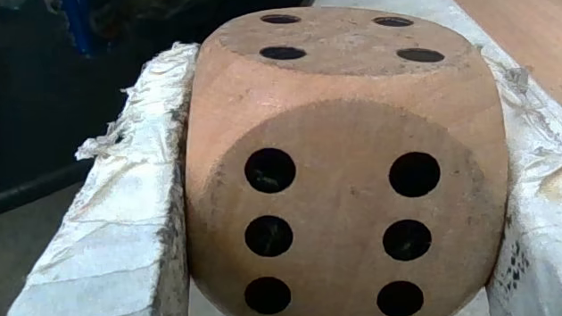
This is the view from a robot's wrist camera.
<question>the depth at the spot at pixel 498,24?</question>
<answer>Close to 126.7 cm.</answer>
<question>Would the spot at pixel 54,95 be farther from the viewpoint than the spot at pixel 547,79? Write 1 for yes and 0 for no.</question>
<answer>0</answer>
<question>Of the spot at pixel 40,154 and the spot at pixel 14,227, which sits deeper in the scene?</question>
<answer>The spot at pixel 14,227 is the farther one.</answer>
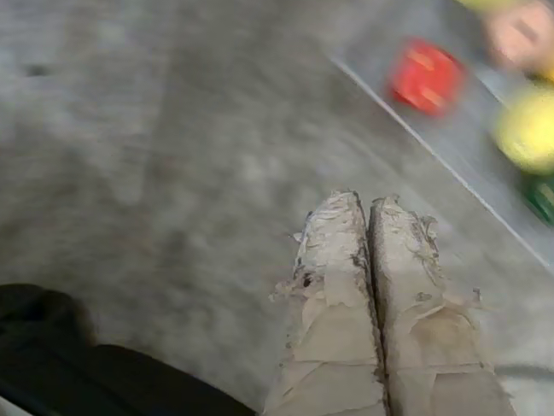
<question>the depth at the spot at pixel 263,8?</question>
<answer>Close to 48.8 cm.</answer>
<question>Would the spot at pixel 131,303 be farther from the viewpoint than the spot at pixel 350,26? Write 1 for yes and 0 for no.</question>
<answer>1</answer>
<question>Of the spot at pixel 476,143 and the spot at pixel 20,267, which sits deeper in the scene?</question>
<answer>The spot at pixel 20,267 is the farther one.</answer>
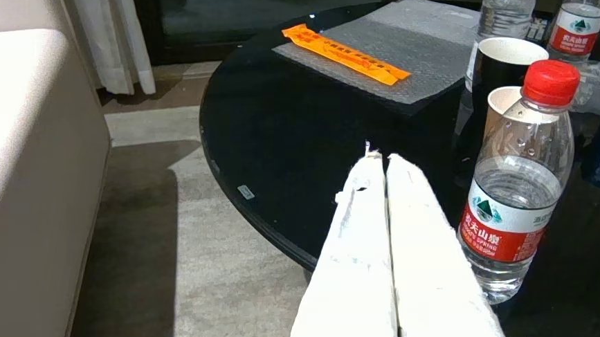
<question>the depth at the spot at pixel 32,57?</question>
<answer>Close to 80.6 cm.</answer>
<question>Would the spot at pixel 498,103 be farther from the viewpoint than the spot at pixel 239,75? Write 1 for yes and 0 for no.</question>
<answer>0</answer>
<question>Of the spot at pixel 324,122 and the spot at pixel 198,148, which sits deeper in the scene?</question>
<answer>The spot at pixel 198,148 is the farther one.</answer>
